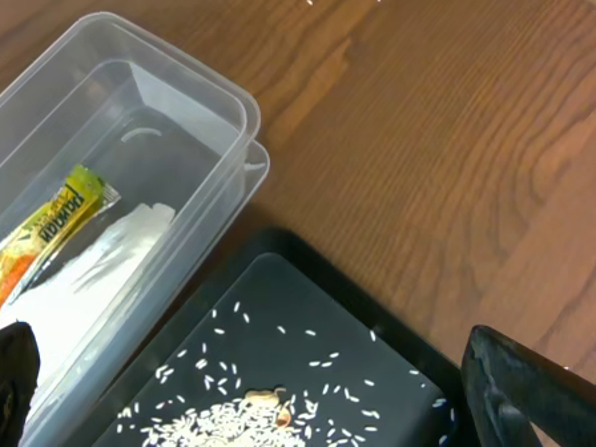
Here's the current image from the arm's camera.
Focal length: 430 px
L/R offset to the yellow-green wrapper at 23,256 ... Left 151 millimetres
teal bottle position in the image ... Not in frame
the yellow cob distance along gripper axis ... Not in this picture
